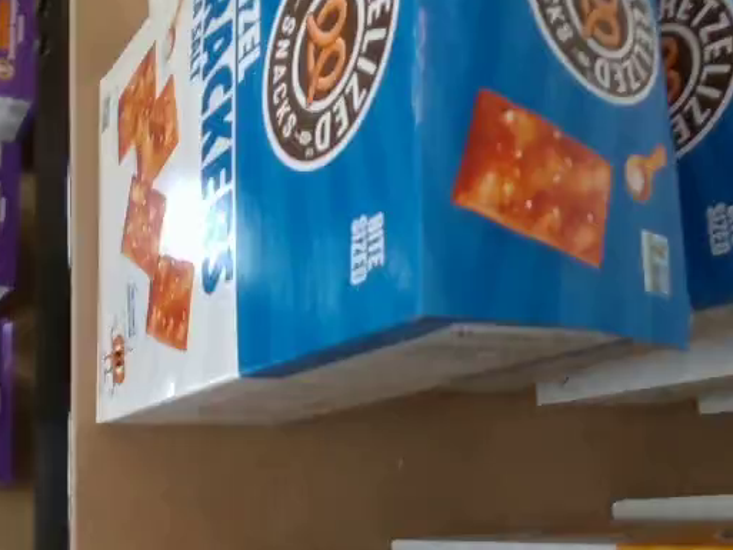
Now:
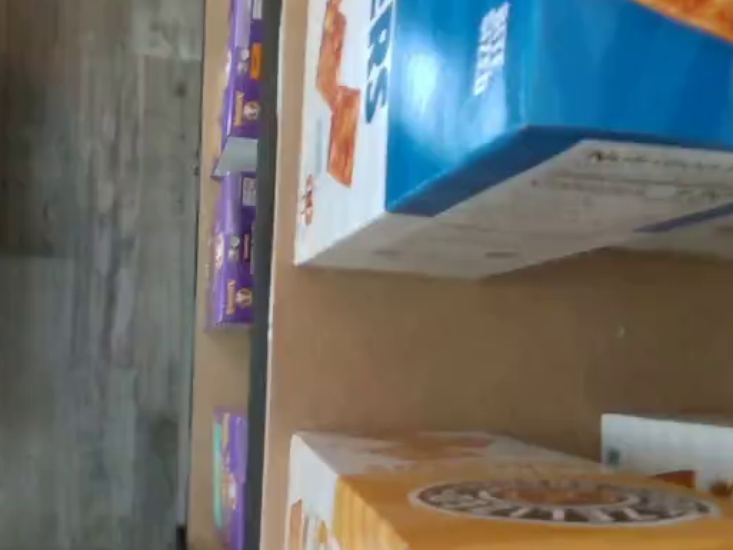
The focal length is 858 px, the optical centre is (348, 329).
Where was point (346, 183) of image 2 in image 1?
[178, 347]
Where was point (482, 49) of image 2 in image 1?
[355, 247]
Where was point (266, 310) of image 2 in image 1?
[65, 473]
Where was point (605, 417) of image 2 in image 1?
[395, 544]
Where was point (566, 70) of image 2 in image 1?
[446, 272]
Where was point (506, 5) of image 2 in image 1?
[380, 214]
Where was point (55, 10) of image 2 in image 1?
out of view
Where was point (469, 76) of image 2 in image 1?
[343, 267]
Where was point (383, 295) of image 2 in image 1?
[187, 446]
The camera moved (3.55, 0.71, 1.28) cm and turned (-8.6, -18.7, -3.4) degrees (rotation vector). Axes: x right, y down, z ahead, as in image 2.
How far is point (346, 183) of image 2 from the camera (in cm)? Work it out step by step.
Same point in image 1: (178, 347)
Lens distortion: small
Corrected for the turn = (178, 347) rotated by (8.6, 18.7, 3.4) degrees = (464, 215)
Disparity in x = 464 - 346 = 118 px
Pixels from centre = 464 - 348 = 116 px
Depth = (focal length * move right - pixels from centre * move ahead) / disparity = (858 * 3.55 - 116 * 1.28) / 118 = (3045.9 - 148.48) / 118 = 2897.42 / 118 = 24.6 cm
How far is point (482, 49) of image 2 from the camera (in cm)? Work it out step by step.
Same point in image 1: (355, 247)
Lens distortion: small
Corrected for the turn = (355, 247) rotated by (8.6, 18.7, 3.4) degrees = (660, 113)
Disparity in x = 660 - 482 = 178 px
Pixels from centre = 660 - 348 = 312 px
Depth = (focal length * move right - pixels from centre * move ahead) / disparity = (858 * 3.55 - 312 * 1.28) / 178 = (3045.9 - 399.36) / 178 = 2646.54 / 178 = 14.9 cm
